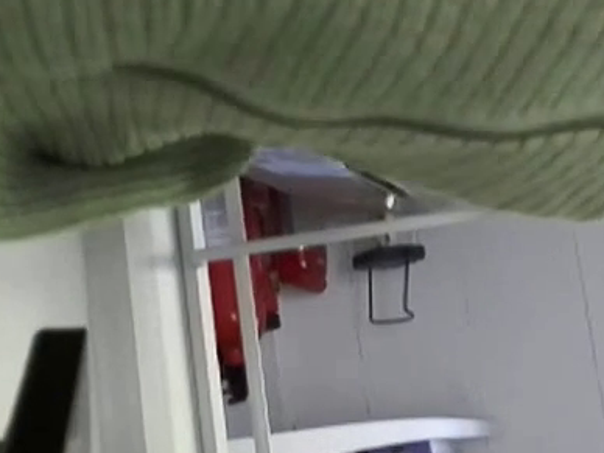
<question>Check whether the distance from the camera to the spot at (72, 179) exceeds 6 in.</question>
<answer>Yes</answer>
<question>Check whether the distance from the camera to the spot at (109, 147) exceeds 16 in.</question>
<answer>No</answer>
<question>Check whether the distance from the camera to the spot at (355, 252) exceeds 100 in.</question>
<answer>No</answer>
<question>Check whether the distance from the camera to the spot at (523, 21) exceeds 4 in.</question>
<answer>Yes</answer>
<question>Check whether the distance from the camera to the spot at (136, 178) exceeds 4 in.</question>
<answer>Yes</answer>
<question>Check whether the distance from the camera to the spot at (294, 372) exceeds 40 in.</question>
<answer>Yes</answer>
